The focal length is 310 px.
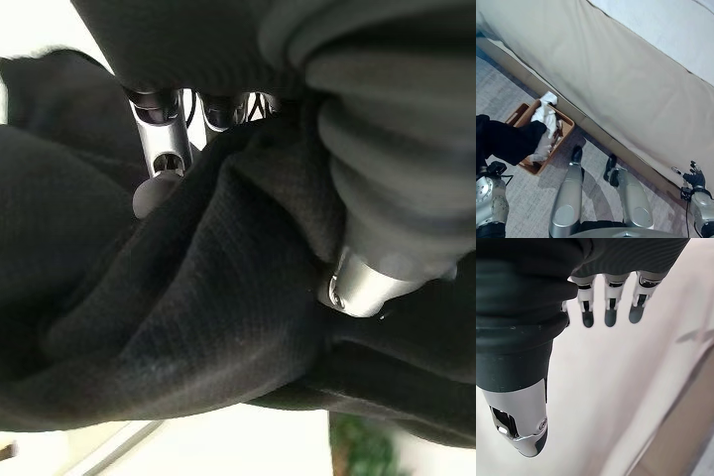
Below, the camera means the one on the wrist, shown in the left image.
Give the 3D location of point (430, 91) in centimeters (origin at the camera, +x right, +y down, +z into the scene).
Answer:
(2.6, -1.9, 4.2)

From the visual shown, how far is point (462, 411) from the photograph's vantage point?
83mm

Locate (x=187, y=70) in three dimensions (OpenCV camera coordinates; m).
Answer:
(-0.011, -0.038, 0.074)

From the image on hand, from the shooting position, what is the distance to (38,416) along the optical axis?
79 mm

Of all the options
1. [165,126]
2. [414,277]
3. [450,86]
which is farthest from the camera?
[165,126]

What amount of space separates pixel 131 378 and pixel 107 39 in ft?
0.25

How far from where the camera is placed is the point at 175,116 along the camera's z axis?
0.11m

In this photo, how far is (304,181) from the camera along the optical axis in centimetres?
6.9

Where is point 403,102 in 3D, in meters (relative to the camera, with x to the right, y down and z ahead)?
(0.024, -0.019, 0.045)

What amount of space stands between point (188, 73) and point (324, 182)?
4.0 cm

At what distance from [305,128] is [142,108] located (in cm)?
5.7

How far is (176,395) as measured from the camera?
76 mm

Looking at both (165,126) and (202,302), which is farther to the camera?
(165,126)

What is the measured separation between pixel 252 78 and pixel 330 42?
0.03 meters

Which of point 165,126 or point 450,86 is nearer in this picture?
point 450,86

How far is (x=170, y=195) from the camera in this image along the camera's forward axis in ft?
0.27

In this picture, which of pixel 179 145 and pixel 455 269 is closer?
pixel 455 269

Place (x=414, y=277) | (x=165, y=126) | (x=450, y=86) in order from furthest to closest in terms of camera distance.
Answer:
(x=165, y=126) → (x=414, y=277) → (x=450, y=86)

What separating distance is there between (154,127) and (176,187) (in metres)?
0.04

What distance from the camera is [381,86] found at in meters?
0.05

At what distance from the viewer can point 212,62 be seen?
0.226 feet

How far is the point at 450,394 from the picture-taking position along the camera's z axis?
8.5 centimetres

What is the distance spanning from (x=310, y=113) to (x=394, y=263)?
3.7cm
